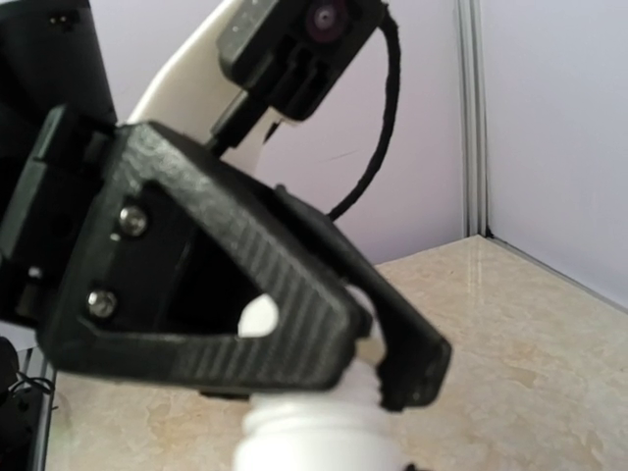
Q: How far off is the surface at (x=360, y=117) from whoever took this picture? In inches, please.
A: Its depth is about 30.1 inches.
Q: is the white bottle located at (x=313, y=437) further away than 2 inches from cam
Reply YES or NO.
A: YES
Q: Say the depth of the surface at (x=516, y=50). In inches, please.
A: Maybe 27.6 inches.
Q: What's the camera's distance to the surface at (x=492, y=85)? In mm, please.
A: Maybe 779 millimetres.
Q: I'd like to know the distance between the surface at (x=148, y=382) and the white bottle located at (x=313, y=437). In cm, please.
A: roughly 3.8 centimetres
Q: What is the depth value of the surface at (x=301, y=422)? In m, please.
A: I'd estimate 0.082 metres.
